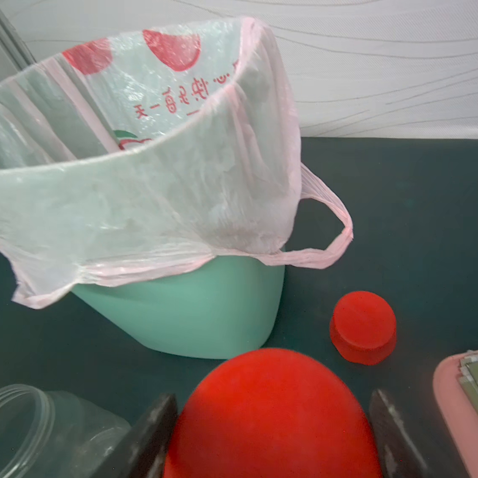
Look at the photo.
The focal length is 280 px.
Can I get the width of the red lid at <363, 323>? (Unit: centimeters) Leave out the unit.
6.7
Which would the camera see as farther away: the pink fruit-print bag at <120, 164> or the red lid at <363, 323>?
red lid
